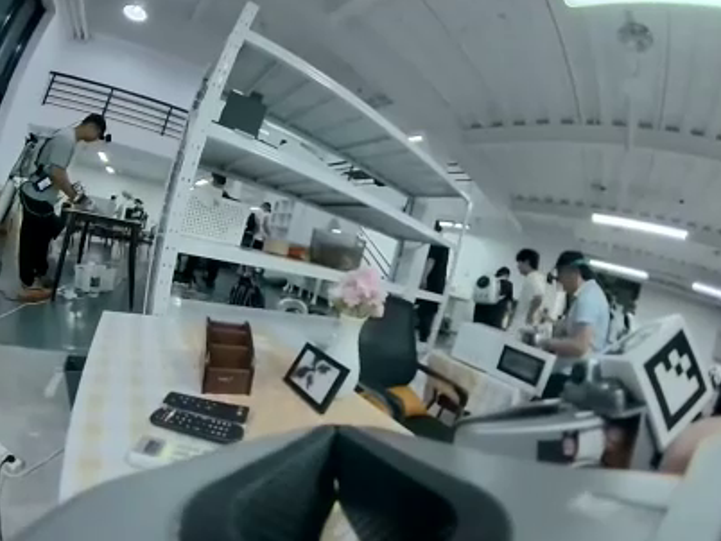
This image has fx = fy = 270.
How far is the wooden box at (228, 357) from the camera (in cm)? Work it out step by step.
Physical size ≈ 10.2 cm
Edge pixels: (206, 356), (254, 360)
Size in the image = √((254 - 206)² + (360 - 356)²) = 48 px
Depth = focal length × physical size / size in the image = 270 × 10.2 / 48 = 57.4 cm
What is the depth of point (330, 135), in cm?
156.9
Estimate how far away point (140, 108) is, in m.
4.301
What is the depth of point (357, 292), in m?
0.580
